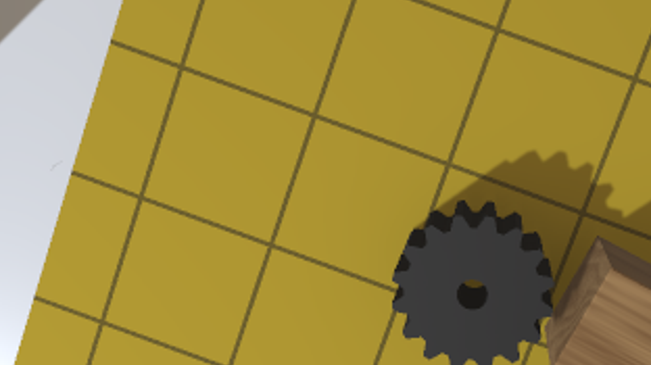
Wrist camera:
Query: Find out if the gear @ (472,309) is farther than 37 centimeters from the camera
Result: no
Query: Is the spot at pixel (368,232) or is the block @ (629,332) the farther one from the camera?
Result: the spot at pixel (368,232)
Query: camera to the spot at pixel (53,151) longer than camera to the spot at pixel (643,92)?
Result: yes
Query: Let me know the depth of the spot at pixel (391,153).
Result: 27.6 centimeters
Query: I'm trying to figure out how much farther back the spot at pixel (182,263) is than the spot at pixel (618,44). Any idea?
Result: 4.4 centimeters
Query: What depth does the camera see the spot at pixel (243,251) at?
Result: 29.3 centimeters
Query: Can you estimate how far the block @ (629,332) is from the spot at pixel (182,263)?
Result: 14.9 centimeters
